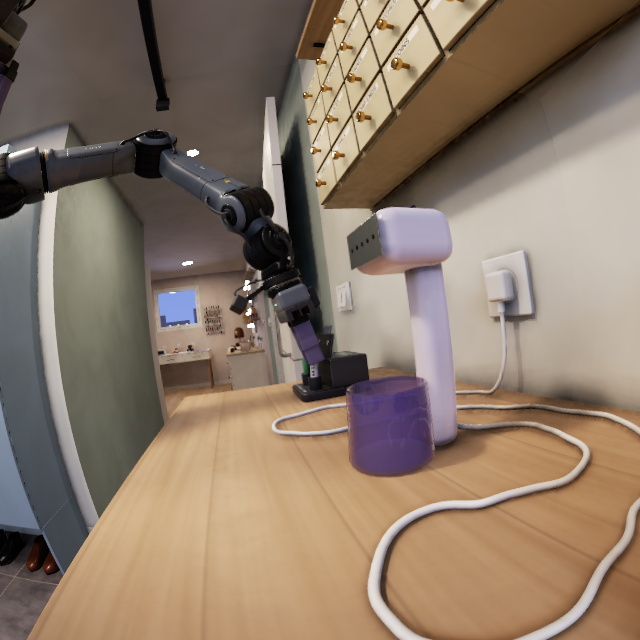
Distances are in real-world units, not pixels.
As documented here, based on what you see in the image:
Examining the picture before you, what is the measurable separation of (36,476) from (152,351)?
8.674 ft

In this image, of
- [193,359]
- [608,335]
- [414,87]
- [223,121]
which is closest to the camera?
[608,335]

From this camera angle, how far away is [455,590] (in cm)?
10.6

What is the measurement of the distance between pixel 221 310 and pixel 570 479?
6.865 m

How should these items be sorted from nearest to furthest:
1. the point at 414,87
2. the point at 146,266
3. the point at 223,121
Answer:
the point at 414,87, the point at 223,121, the point at 146,266

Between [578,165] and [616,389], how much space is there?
24.9cm

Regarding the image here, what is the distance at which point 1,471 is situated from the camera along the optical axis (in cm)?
78.4

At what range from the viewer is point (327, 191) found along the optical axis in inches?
26.35

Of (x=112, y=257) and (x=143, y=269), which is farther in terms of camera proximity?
(x=143, y=269)

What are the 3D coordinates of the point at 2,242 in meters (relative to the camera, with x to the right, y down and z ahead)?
(-1.359, -0.332, 0.896)

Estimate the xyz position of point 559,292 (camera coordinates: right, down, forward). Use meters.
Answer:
(0.287, -0.033, 0.317)

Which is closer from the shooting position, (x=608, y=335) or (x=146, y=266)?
(x=608, y=335)

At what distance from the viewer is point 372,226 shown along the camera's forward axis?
0.829ft

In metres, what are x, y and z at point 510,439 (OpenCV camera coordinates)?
(0.180, 0.113, 0.257)

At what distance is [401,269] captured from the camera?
0.283 m

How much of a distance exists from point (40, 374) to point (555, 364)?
6.111ft

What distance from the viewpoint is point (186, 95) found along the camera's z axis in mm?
1394

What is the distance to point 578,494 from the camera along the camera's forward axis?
0.143 m

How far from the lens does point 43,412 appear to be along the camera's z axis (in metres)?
1.126

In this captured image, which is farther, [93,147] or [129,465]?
[129,465]

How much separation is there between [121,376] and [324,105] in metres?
2.323

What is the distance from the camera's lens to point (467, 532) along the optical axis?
148 millimetres

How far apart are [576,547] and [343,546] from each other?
133 millimetres
